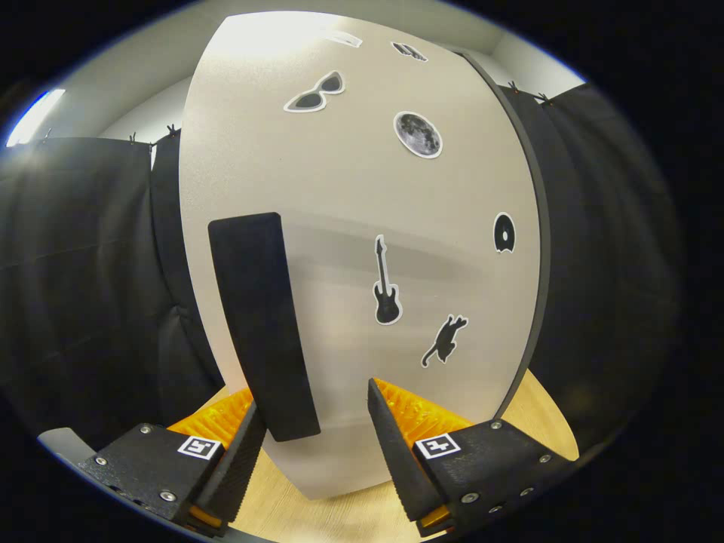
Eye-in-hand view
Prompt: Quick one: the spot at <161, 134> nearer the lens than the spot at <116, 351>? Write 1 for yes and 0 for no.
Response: 0

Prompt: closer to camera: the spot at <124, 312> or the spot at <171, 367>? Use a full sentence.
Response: Between the spot at <124, 312> and the spot at <171, 367>, the one closer to the camera is the spot at <124, 312>.

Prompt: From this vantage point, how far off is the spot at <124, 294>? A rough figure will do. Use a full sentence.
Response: The camera sees the spot at <124, 294> at a depth of 628 millimeters.

